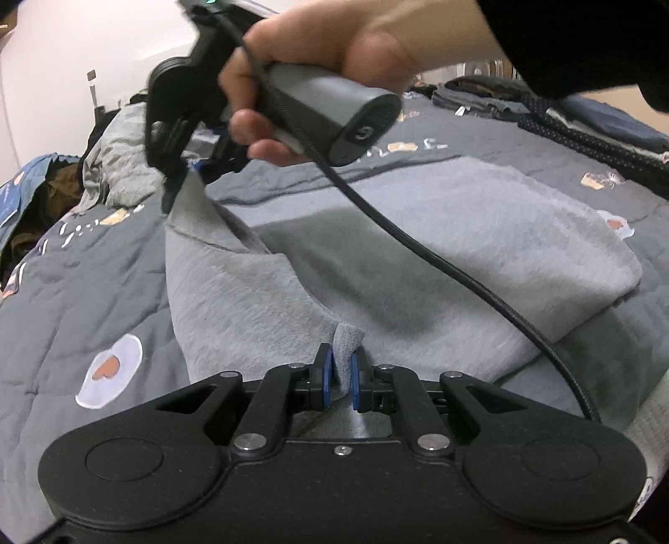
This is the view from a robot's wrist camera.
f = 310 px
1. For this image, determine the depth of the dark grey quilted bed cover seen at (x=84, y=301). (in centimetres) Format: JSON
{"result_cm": 25.9}
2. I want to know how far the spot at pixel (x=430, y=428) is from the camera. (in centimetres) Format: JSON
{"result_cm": 6.7}
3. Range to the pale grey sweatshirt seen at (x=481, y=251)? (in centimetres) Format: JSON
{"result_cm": 22.3}
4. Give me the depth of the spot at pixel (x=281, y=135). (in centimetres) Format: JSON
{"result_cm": 16.2}
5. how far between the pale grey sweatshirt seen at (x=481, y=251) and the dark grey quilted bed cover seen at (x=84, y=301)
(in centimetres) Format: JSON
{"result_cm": 39.8}
